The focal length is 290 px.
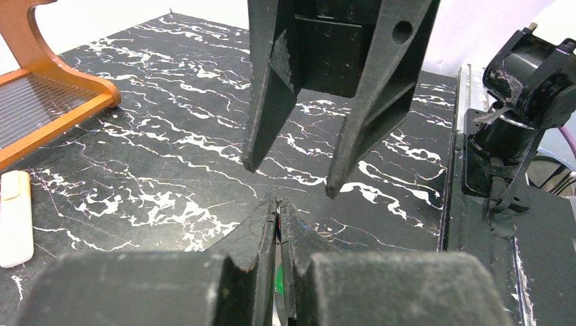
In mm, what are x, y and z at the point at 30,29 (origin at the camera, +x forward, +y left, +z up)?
(390, 339, 183)

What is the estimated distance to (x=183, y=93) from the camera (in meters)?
0.473

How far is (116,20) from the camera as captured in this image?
2.144 feet

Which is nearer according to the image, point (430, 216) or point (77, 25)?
point (430, 216)

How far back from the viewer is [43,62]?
42.7 cm

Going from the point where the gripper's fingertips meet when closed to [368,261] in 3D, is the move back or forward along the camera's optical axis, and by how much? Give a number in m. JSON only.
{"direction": "back", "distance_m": 0.117}

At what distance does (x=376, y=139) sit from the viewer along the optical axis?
0.163m

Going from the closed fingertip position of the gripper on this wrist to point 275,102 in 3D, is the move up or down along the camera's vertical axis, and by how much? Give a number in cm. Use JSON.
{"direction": "up", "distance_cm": 5.3}

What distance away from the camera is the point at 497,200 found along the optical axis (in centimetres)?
32.2

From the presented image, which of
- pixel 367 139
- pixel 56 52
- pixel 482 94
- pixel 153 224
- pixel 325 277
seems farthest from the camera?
pixel 56 52

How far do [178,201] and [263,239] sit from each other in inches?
9.89

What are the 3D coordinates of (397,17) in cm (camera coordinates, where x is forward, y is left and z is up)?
(12.1, -4.7, 6.1)

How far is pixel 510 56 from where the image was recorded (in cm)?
31.8

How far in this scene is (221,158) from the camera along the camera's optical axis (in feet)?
1.199

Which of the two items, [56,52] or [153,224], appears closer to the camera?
[153,224]

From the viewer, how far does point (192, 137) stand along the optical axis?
15.45 inches

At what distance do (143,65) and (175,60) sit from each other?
5.8 centimetres

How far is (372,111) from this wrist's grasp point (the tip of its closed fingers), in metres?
0.064

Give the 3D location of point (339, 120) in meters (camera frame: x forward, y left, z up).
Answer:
(0.440, -0.085, 0.068)

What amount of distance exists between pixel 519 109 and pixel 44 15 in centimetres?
75.5

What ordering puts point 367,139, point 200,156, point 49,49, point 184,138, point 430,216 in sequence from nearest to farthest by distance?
1. point 367,139
2. point 430,216
3. point 200,156
4. point 184,138
5. point 49,49

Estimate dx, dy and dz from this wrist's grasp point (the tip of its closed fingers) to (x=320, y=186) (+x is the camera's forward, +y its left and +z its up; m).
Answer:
(0.191, -0.046, -0.006)

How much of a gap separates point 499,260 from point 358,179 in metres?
0.159

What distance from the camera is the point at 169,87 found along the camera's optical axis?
0.483 m

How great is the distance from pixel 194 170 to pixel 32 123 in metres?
0.230

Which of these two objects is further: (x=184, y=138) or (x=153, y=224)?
(x=184, y=138)

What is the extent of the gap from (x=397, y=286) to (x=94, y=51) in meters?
0.700
